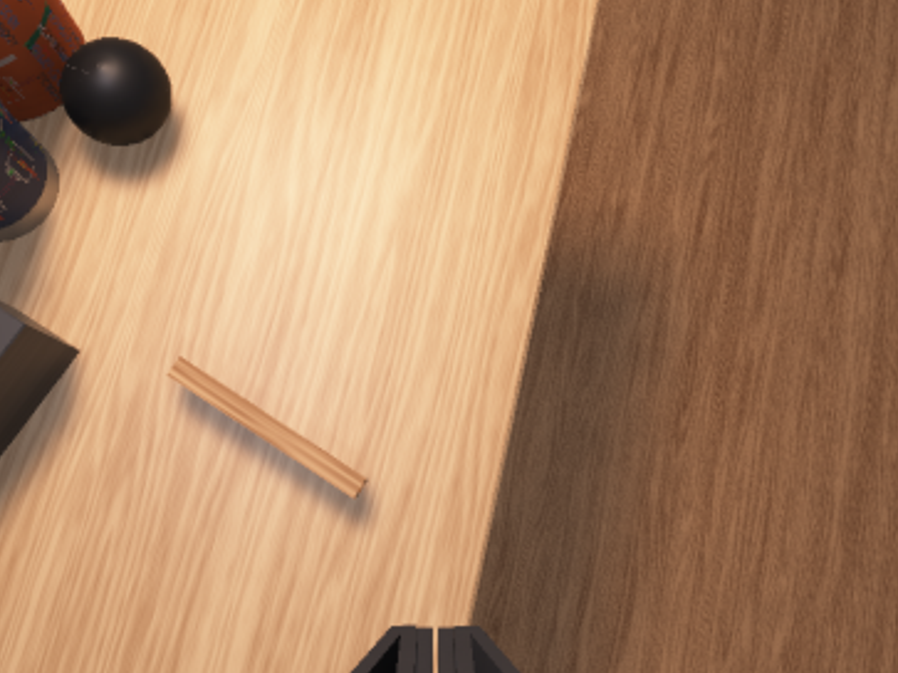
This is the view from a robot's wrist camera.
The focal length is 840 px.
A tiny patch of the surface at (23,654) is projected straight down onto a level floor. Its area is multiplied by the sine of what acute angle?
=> Approximately 90 deg
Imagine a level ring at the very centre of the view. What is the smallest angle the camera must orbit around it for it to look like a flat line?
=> Approximately 78 deg
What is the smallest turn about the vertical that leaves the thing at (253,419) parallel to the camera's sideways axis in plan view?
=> Approximately 32 deg
